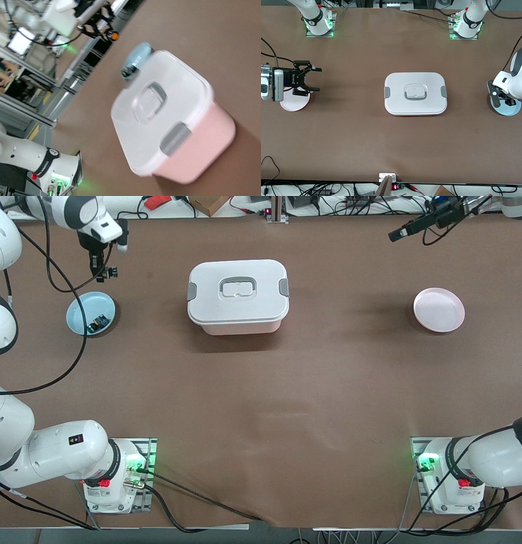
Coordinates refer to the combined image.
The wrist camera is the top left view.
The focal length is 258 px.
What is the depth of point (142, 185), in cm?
73.4
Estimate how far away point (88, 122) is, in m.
1.244
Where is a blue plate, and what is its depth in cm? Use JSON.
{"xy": [137, 57], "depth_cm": 113.3}
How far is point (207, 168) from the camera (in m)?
0.592
